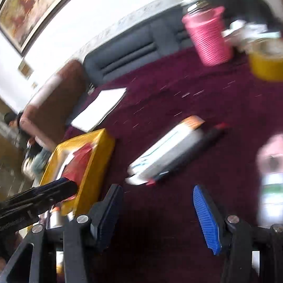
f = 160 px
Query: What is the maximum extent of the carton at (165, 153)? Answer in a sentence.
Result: I'd guess 165 mm.
